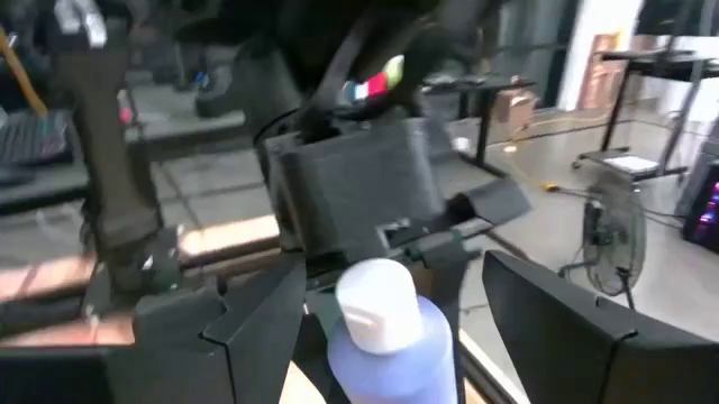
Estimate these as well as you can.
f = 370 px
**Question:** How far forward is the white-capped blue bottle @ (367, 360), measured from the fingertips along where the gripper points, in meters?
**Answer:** About 0.007 meters along the axis.

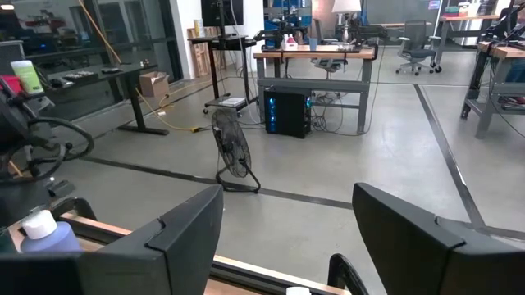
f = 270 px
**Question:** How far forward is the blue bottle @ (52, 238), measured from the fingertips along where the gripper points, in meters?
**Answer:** About 0.159 meters along the axis.

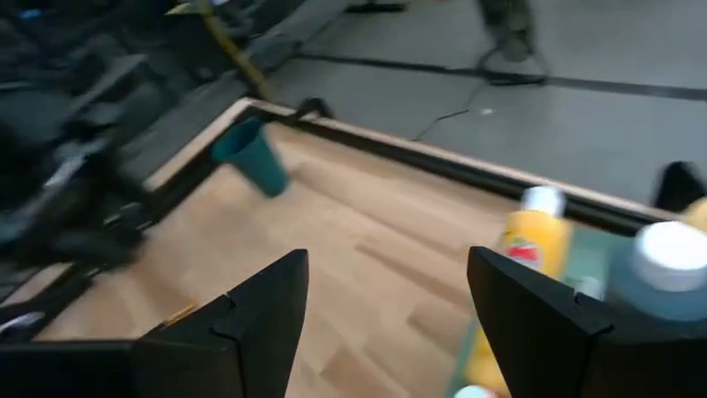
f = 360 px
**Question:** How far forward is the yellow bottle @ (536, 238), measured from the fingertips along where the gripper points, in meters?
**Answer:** About 0.144 meters along the axis.

